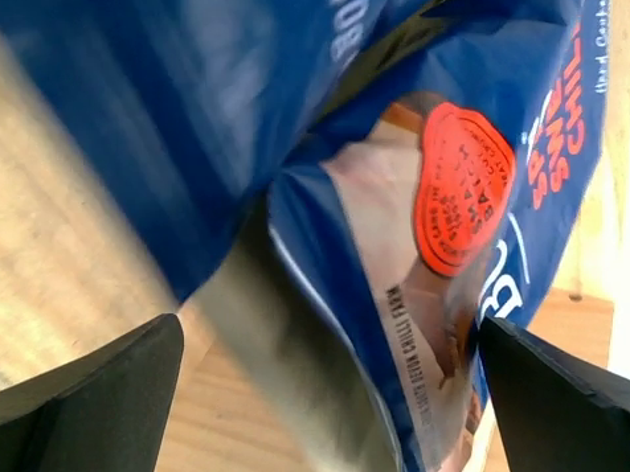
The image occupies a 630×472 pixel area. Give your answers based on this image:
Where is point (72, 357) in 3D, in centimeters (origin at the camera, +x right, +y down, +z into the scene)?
(-13.9, 7.0, 29.7)

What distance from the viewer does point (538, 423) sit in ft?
0.349

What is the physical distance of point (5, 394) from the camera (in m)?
0.091

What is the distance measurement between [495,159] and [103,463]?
10.6 cm

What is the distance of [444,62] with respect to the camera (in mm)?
114

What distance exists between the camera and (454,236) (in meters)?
0.114

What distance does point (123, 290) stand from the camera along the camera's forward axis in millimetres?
324

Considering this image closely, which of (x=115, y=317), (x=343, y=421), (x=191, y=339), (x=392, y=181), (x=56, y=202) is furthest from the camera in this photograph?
(x=191, y=339)

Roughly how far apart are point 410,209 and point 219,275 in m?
0.041

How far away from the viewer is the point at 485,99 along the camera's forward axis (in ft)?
0.384

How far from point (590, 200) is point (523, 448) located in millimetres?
184

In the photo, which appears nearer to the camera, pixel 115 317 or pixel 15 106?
pixel 15 106

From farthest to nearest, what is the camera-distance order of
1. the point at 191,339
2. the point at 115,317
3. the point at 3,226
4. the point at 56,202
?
the point at 191,339 → the point at 115,317 → the point at 56,202 → the point at 3,226

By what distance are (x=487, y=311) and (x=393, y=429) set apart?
4.5 centimetres

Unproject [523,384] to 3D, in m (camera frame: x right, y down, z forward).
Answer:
(0.048, 0.034, 0.116)

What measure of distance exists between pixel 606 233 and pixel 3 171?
313 mm

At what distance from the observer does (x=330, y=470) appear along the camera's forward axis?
133 mm

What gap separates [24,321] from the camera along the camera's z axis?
10.76 inches

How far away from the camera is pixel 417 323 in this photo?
0.113m

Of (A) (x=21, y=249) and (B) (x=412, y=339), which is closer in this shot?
(B) (x=412, y=339)

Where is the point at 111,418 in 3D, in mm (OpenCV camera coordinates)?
(-41, 37, 104)

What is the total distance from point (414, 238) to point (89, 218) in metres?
0.247

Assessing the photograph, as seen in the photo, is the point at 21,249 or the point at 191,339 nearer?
the point at 21,249
